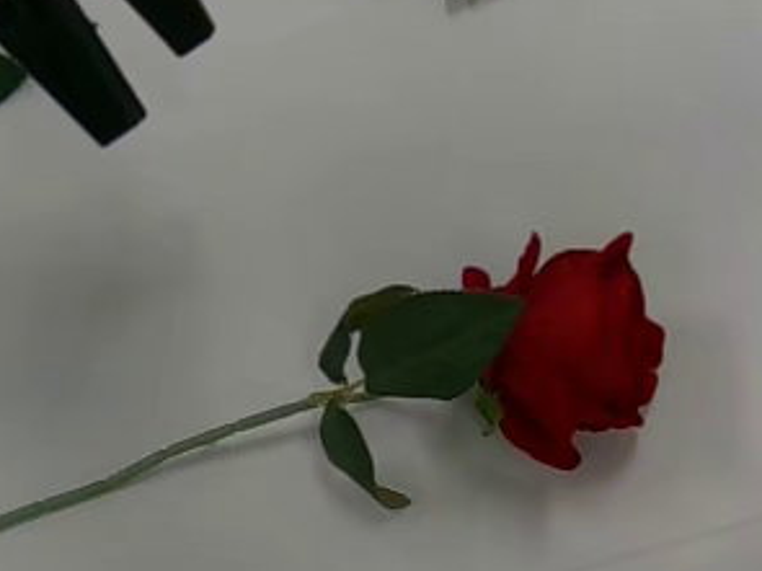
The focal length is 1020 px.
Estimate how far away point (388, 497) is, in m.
0.42
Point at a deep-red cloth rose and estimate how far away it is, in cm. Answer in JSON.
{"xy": [582, 342], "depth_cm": 37.0}
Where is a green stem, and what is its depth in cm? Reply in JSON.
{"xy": [344, 394], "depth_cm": 43.4}
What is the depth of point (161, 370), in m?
0.49
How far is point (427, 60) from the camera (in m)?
0.55
